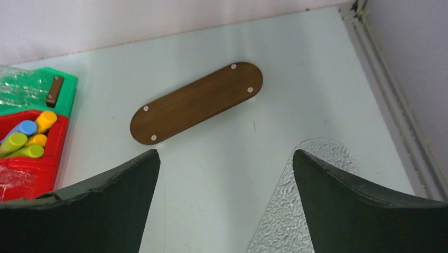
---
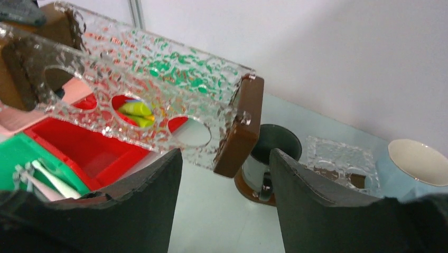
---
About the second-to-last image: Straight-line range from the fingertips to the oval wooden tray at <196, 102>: 13.7 inches.
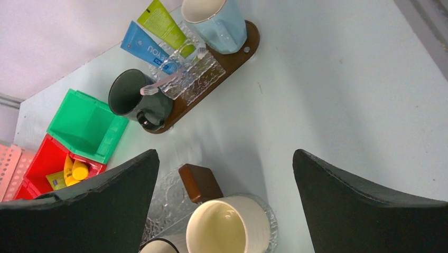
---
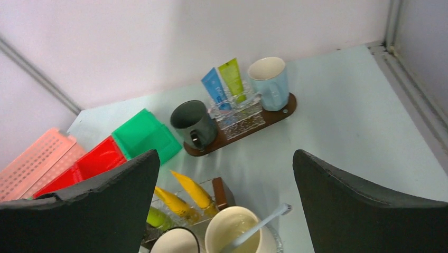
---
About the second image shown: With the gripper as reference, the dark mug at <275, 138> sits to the right.
